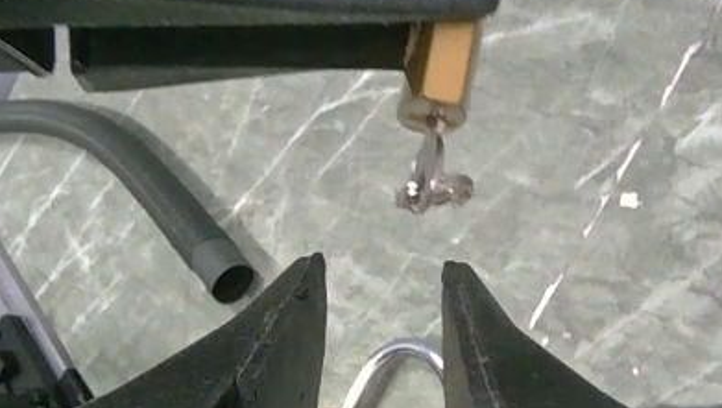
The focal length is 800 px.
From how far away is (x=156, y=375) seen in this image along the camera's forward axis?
0.09 m

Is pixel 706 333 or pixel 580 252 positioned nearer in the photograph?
pixel 706 333

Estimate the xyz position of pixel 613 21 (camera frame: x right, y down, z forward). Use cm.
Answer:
(9.9, -7.1, 30.5)

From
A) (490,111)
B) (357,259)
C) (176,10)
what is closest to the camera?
(176,10)

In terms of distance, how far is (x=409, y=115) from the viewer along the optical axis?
0.457 feet

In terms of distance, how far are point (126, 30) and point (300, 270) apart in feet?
0.20

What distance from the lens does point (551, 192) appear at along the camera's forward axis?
1.010 ft

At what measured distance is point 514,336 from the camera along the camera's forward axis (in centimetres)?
10.2

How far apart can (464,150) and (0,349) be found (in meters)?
0.37

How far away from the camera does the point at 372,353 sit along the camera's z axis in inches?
13.86

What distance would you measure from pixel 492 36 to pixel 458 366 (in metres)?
0.27

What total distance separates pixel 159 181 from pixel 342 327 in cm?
15.3

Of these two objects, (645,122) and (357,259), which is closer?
(645,122)

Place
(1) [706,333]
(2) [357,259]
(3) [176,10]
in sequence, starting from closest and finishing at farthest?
(3) [176,10]
(1) [706,333]
(2) [357,259]

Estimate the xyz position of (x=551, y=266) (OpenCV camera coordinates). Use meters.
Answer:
(0.073, 0.024, 0.302)

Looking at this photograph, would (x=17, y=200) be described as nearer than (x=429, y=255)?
No

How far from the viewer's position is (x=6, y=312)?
0.57 metres

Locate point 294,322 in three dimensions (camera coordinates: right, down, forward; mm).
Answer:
(-9, 16, 112)

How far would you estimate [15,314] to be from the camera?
56.5 centimetres

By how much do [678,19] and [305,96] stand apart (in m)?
0.20

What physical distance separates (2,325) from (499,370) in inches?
21.01

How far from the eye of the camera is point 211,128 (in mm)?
465

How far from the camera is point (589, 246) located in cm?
29.2
